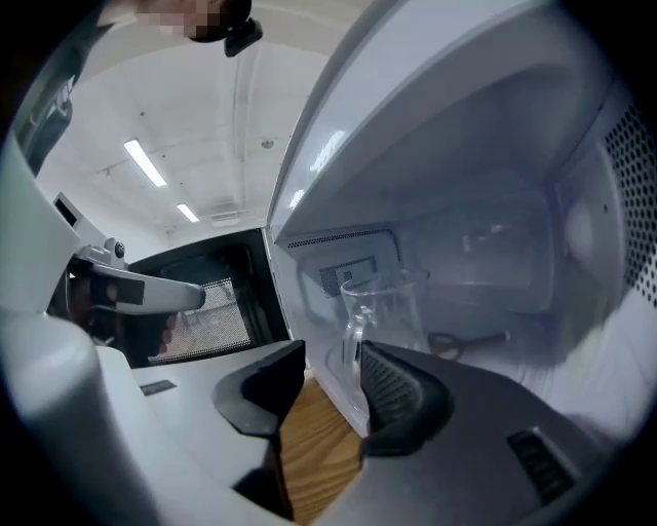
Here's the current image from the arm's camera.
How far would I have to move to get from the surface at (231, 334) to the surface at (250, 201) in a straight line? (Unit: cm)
Approx. 582 cm
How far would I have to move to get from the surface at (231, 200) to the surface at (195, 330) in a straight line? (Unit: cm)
Approx. 571 cm
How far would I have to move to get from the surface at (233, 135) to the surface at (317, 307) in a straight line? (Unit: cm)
Approx. 365 cm
